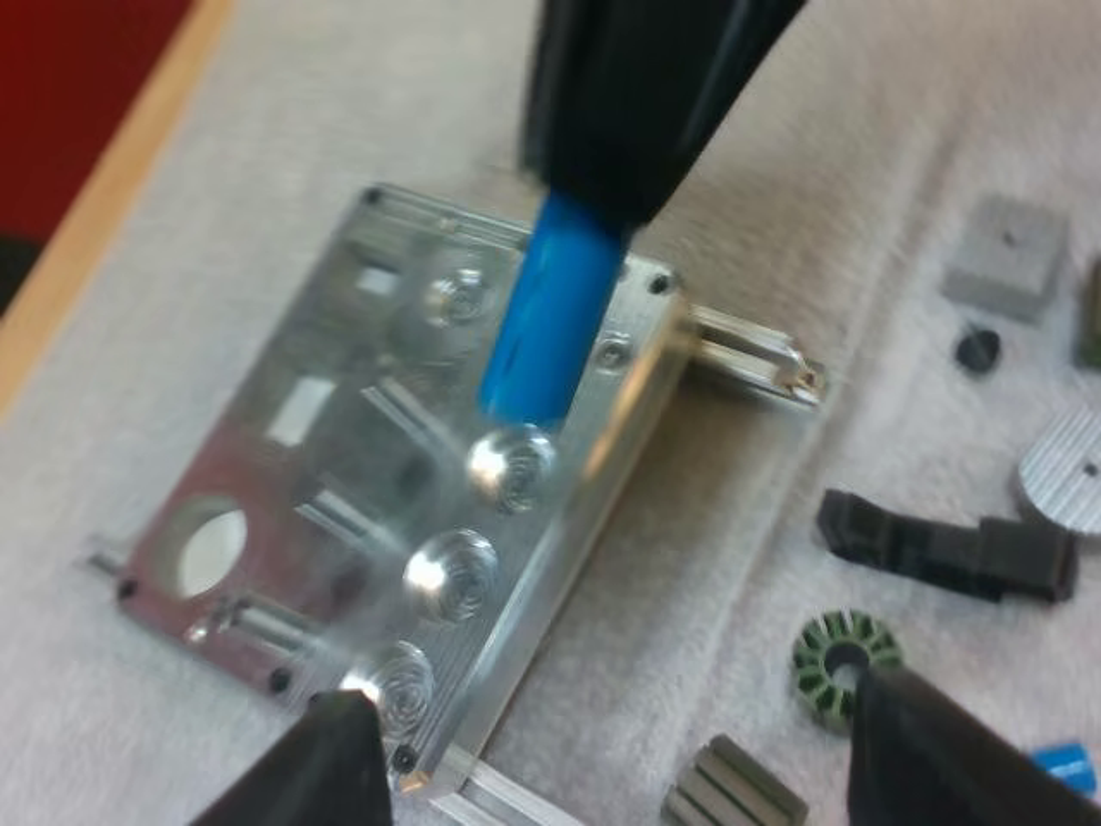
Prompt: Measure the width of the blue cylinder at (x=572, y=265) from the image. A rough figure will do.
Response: 16 millimeters

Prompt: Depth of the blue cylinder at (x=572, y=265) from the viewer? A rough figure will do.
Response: 166 millimeters

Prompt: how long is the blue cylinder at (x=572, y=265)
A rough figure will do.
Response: 39 millimeters

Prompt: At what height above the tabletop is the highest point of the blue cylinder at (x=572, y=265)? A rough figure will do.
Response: 296 millimeters

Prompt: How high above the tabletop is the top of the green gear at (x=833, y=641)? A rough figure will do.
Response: 36 millimeters

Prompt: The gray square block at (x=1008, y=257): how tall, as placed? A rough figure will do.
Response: 26 millimeters

